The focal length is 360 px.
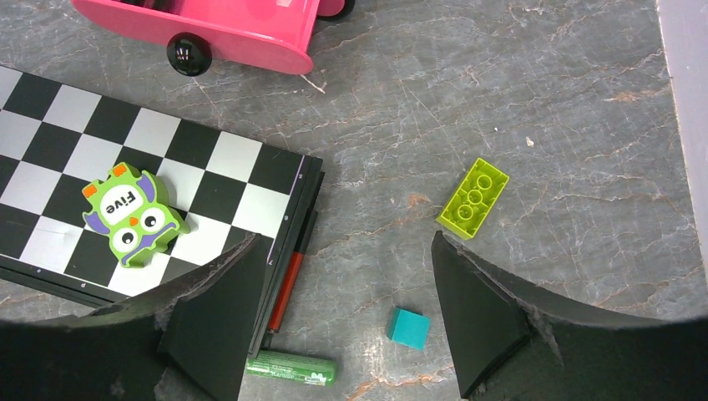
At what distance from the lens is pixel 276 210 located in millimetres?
282

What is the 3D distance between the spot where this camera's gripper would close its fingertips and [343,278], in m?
0.17

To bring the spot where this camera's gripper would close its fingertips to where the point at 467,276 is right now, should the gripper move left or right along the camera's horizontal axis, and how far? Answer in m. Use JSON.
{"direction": "right", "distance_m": 0.035}

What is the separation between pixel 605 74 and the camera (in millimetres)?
360

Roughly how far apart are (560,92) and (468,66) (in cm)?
9.4

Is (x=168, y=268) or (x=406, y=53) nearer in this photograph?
(x=168, y=268)

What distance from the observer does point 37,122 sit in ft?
0.96

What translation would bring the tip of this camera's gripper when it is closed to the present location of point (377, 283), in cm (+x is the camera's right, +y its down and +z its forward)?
(2.3, 5.3, 15.8)

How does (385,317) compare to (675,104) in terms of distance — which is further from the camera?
(675,104)

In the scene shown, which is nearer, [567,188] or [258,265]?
[258,265]

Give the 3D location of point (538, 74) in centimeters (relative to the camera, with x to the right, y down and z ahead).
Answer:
(18.5, -12.7, 35.7)

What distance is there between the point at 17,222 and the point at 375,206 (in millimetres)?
281

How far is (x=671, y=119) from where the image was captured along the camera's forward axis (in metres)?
0.35

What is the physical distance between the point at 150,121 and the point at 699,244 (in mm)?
492

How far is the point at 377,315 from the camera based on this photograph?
0.30m

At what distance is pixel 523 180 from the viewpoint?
33.2 cm

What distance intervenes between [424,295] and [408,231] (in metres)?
0.06

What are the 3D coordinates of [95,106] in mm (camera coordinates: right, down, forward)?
(-213, -79, 296)

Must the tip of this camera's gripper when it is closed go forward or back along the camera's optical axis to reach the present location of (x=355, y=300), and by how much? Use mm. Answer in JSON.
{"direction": "forward", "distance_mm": 155}

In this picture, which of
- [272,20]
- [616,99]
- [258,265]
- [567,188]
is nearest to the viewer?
[258,265]

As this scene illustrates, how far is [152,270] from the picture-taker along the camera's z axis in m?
0.27

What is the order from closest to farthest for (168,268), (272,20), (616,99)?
(168,268)
(272,20)
(616,99)

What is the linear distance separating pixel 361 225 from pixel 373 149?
2.83 inches

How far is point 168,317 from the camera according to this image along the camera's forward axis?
7.2 centimetres

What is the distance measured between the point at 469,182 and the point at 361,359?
177 millimetres

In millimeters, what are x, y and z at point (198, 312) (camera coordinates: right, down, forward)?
(-36, 26, 84)

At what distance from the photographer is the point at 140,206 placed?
10.24 inches
